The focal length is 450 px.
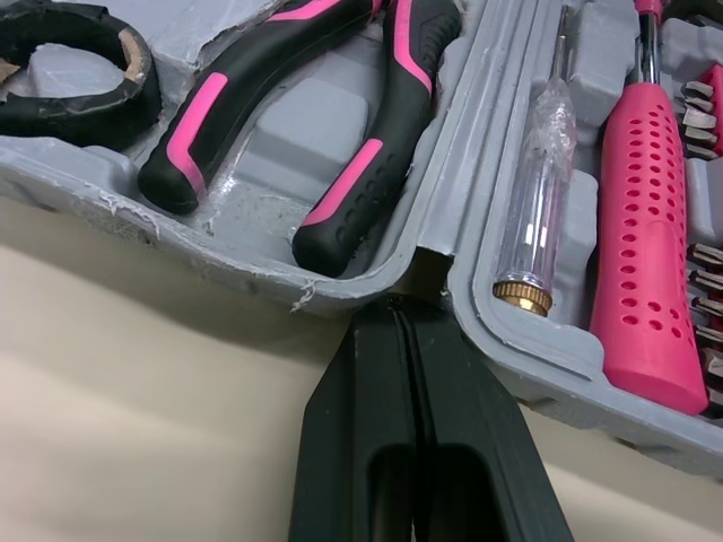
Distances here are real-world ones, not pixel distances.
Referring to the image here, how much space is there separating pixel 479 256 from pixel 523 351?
0.020m

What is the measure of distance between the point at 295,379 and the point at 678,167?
113 millimetres

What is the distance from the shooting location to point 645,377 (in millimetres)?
86

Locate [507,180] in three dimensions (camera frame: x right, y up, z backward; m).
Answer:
(0.035, 0.022, -0.103)

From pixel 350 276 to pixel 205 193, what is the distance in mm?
37

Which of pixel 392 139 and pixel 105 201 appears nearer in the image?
pixel 105 201

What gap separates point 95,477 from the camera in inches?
3.13

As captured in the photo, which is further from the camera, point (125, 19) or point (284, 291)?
point (125, 19)

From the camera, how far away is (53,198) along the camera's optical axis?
87mm

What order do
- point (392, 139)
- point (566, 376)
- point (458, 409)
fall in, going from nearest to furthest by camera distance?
point (458, 409), point (566, 376), point (392, 139)

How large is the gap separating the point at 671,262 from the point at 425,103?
6.9cm

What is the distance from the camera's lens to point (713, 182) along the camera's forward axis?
119mm

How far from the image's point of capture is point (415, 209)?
0.093 metres

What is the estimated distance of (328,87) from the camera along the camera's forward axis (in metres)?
0.117

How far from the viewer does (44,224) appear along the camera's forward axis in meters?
0.098

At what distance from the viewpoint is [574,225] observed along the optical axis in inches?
4.31

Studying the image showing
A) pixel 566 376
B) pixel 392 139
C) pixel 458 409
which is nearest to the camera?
pixel 458 409

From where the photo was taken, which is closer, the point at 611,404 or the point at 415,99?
the point at 611,404

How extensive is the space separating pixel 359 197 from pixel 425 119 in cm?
3.3

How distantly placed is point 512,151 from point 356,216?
0.147 feet

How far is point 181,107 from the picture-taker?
9.7 centimetres

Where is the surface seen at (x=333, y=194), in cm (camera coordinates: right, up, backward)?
(-0.5, 1.7, -9.2)

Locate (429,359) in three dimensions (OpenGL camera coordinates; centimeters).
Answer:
(1.1, -1.3, -6.9)
